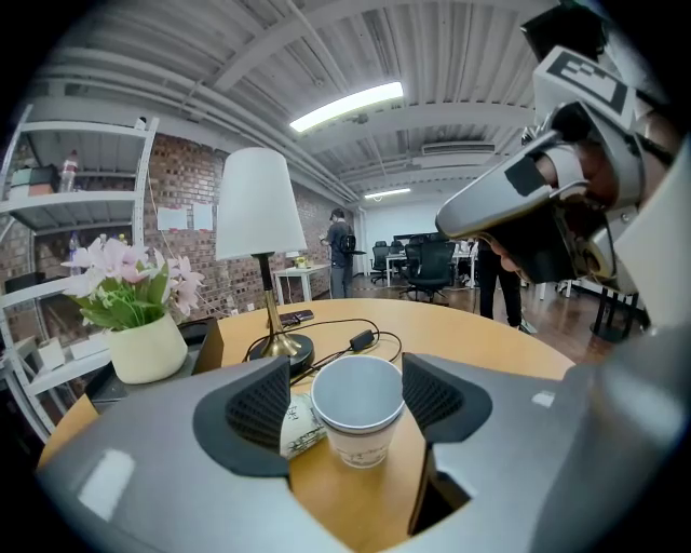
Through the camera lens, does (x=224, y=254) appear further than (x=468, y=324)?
No

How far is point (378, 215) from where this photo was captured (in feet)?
16.092

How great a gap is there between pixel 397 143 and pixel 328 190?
197.9 centimetres

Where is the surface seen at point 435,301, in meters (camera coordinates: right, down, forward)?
(1.522, 0.449, 2.477)

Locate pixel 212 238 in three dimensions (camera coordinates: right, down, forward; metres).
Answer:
(-1.397, -0.390, 1.422)

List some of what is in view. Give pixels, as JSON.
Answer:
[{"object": "printed cup", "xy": [298, 422]}]

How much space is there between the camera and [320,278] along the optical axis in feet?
11.548

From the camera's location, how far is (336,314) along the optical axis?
0.524m

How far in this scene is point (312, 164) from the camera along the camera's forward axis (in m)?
2.568

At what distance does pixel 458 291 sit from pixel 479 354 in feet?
11.068

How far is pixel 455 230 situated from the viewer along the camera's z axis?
10.4cm

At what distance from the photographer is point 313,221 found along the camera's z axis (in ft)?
10.859

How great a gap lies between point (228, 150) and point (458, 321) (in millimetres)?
2618

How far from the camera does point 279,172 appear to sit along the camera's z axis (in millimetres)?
224

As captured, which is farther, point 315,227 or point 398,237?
point 398,237

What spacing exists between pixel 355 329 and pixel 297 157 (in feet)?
9.126

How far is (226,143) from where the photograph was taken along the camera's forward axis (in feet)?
4.571

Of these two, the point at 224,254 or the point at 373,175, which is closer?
the point at 224,254
